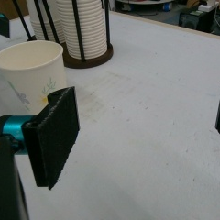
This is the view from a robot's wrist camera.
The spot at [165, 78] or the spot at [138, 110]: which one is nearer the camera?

the spot at [138, 110]

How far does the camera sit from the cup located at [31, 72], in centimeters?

roughly 20.7 cm

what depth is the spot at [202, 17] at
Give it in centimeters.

roughly 141.0 cm

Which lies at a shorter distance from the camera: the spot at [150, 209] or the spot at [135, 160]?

the spot at [150, 209]

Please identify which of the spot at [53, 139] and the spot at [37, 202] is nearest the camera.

the spot at [53, 139]

